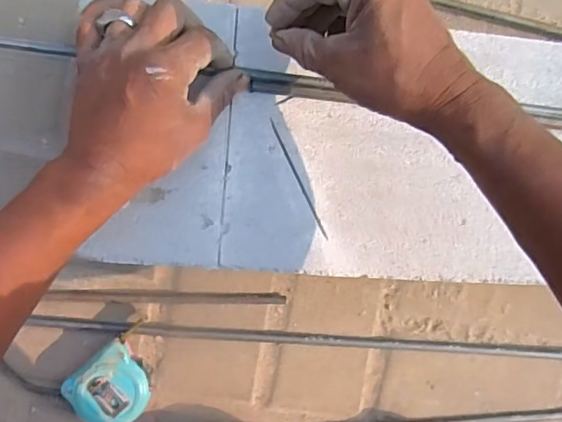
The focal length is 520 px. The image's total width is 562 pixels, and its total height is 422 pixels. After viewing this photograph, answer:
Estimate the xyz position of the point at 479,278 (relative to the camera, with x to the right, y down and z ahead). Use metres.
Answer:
(0.167, 0.057, 0.442)

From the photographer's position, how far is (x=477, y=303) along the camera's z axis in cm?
52.5

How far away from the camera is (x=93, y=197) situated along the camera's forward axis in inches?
12.43

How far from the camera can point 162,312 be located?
1.550ft

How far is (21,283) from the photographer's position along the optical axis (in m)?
0.29

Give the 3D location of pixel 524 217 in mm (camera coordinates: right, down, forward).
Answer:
(134, 4, 293)

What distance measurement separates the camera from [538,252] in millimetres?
297

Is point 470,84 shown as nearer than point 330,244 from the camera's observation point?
Yes

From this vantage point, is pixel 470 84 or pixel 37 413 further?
pixel 37 413

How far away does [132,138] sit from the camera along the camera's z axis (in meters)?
0.33

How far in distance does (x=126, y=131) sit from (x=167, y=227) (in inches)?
3.88

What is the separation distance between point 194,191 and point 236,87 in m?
0.08

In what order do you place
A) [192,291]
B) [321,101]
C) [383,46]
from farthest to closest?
[192,291] → [321,101] → [383,46]

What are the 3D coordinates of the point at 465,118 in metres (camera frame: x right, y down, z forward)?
(0.100, -0.050, 0.289)

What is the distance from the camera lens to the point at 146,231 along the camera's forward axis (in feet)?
1.31

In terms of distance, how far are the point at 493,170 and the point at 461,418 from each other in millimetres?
332

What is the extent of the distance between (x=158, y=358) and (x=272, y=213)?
0.593 feet

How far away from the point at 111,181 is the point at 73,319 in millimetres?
190

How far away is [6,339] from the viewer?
292 mm

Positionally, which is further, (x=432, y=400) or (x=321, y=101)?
(x=432, y=400)

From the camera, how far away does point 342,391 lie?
0.51 meters

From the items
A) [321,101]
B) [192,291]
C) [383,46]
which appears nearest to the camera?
[383,46]

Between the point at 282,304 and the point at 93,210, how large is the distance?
0.23 metres
